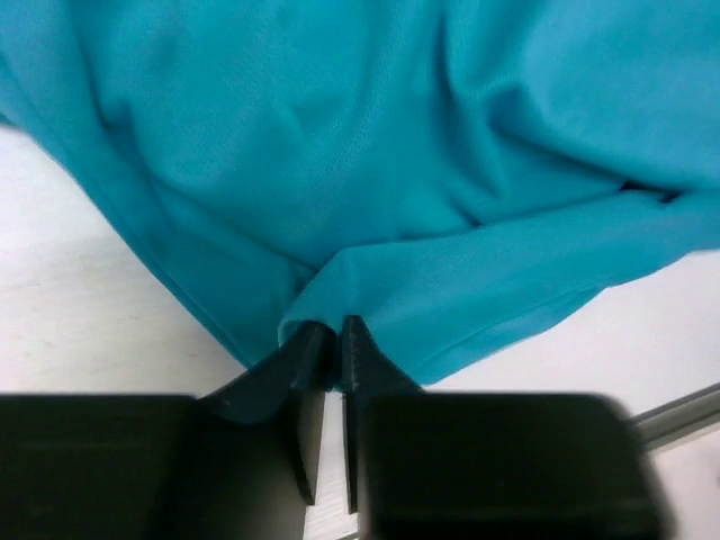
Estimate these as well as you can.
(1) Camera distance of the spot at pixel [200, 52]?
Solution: The depth is 13.3 cm.
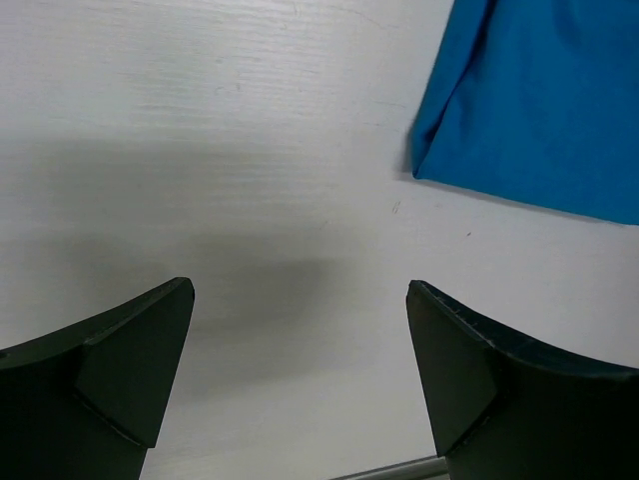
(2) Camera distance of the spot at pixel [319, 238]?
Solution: The depth is 19.4 cm.
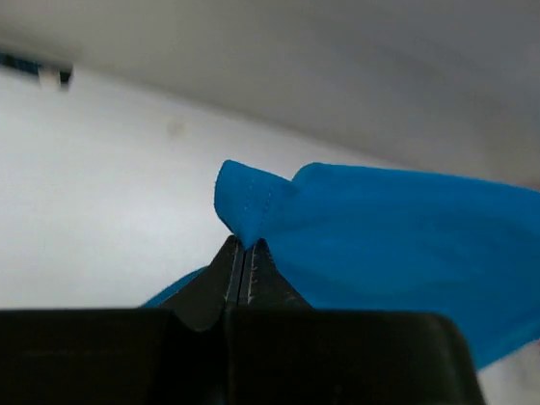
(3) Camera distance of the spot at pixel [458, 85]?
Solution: The depth is 49.9 cm.
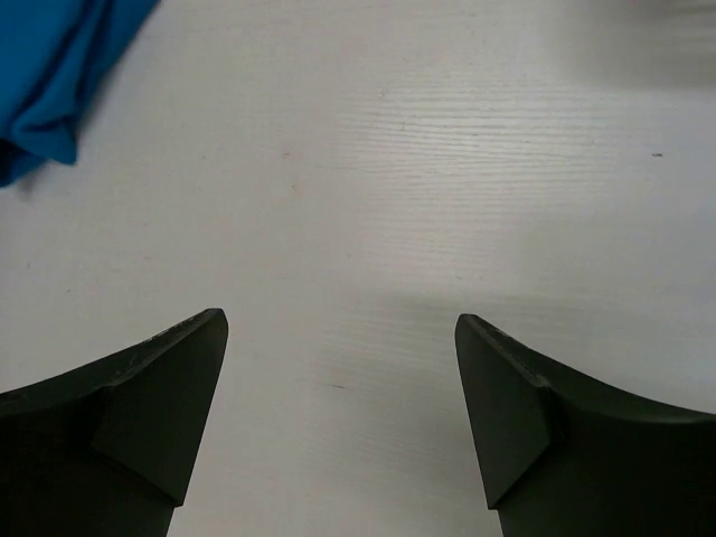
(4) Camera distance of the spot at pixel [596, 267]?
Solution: The depth is 21.7 cm.
